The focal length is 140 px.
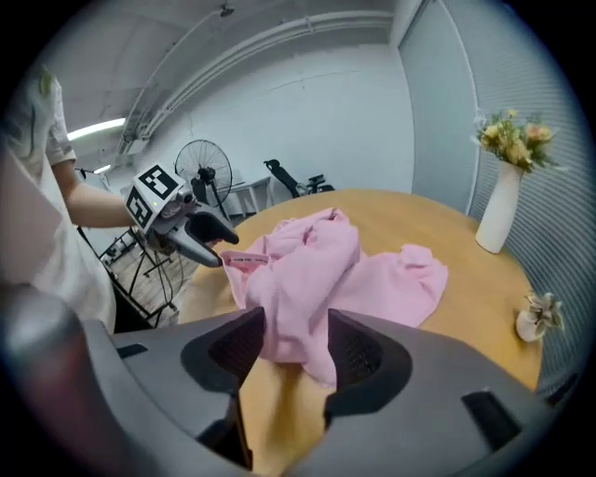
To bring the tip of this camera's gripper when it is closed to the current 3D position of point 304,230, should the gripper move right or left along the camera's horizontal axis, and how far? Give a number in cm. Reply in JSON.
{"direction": "right", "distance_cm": 3.1}

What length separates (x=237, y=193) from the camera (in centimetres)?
272.8

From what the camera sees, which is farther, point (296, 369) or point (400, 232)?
point (400, 232)

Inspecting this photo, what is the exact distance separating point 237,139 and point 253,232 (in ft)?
8.291

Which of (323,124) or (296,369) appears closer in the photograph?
(296,369)

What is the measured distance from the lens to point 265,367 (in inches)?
5.86

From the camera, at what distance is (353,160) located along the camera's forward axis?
1.757 metres

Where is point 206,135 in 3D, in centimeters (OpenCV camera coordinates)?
(-177.1, -211.7, 215.5)

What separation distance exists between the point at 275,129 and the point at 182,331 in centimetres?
254.6

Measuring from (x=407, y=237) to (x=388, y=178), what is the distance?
190.5 cm

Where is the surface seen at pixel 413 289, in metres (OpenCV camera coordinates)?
(0.189, 0.078, 0.178)

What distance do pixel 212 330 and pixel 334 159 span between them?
2.264 metres

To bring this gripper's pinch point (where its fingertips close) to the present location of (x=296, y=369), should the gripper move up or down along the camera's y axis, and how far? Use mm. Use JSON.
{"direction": "down", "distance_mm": 113}

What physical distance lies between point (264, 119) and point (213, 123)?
3.647ft

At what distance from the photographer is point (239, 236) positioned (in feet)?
1.595

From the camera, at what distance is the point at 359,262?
232 mm

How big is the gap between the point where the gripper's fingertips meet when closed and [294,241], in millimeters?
195

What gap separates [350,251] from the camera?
216mm

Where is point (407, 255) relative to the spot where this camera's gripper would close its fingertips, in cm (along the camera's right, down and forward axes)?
(22.8, -2.3, 12.4)

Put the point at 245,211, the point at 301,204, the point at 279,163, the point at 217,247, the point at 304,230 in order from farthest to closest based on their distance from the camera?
the point at 245,211 → the point at 279,163 → the point at 301,204 → the point at 217,247 → the point at 304,230

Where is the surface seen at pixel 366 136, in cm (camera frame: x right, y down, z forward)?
(96.6, -139.7, 150.4)

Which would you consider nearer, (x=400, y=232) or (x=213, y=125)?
(x=400, y=232)

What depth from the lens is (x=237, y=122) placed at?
75.07 inches

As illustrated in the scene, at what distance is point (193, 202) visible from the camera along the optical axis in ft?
0.720

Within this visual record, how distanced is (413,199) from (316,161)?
5.810 ft

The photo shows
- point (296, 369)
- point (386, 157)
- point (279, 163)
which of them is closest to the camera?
point (296, 369)

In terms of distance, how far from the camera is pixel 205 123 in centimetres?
201.2
